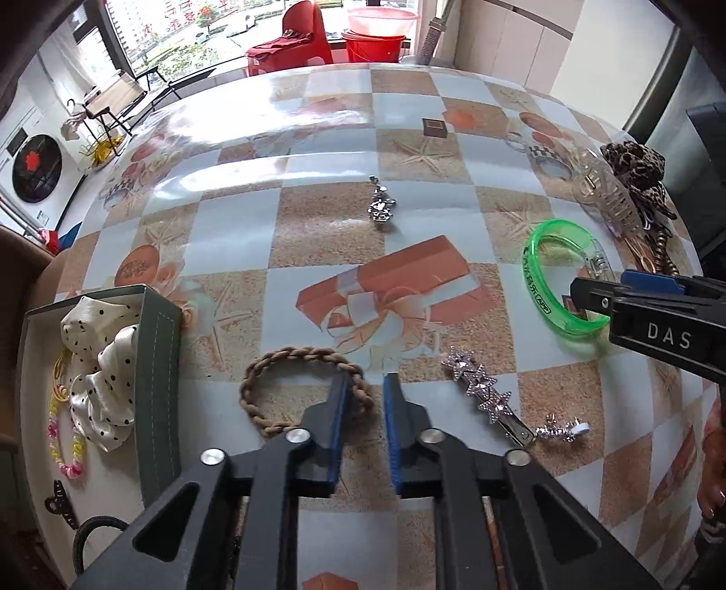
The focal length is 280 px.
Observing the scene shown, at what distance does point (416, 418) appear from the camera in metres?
0.090

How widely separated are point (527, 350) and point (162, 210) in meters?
0.277

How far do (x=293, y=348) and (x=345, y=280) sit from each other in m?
0.045

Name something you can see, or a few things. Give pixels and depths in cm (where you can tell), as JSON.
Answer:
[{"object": "patterned table", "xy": [317, 236], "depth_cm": 15.9}, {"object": "polka-dot scrunchie", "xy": [100, 363]}, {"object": "red bucket", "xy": [376, 41]}, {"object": "braided brown bracelet", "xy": [299, 390]}, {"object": "silver star hair clip", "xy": [485, 395], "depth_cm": 12.0}, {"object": "red chair", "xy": [306, 18]}]

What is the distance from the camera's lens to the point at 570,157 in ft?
0.627

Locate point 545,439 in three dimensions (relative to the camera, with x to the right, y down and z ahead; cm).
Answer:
(9.7, 6.9, 11.7)

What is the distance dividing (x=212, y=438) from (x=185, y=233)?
138 millimetres

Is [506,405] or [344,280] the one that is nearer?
[506,405]

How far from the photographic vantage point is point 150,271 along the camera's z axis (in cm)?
15.4

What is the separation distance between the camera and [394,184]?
0.172 meters

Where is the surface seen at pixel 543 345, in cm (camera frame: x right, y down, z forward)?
(10.0, 2.0, 13.5)

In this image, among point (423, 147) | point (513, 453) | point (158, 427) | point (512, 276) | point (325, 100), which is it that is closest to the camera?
point (513, 453)

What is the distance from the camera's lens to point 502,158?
0.185m

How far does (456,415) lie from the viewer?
0.408 ft

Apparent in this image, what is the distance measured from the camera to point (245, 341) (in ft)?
0.453

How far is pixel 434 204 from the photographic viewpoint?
0.166m

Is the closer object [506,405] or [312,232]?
[506,405]

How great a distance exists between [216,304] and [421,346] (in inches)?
4.57
